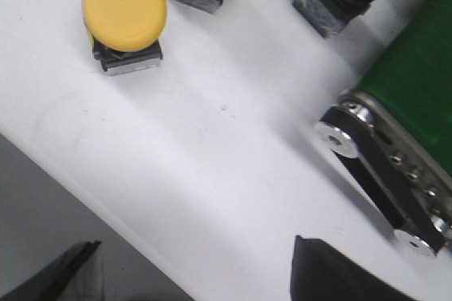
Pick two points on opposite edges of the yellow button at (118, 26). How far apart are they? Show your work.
True size ≈ 3.5 cm
Edges: (87, 26), (164, 26)
Size in the image = 164 - 87 = 77 px
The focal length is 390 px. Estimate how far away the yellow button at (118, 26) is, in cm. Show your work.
Distance from the camera = focal length * true size / size in the image = 390 * 3.5 / 77 = 17.7 cm
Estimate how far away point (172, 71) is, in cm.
25.7
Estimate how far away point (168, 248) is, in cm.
26.1
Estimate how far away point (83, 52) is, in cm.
24.7
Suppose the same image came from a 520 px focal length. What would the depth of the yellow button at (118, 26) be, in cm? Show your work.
Distance from the camera = focal length * true size / size in the image = 520 * 3.5 / 77 = 23.6 cm
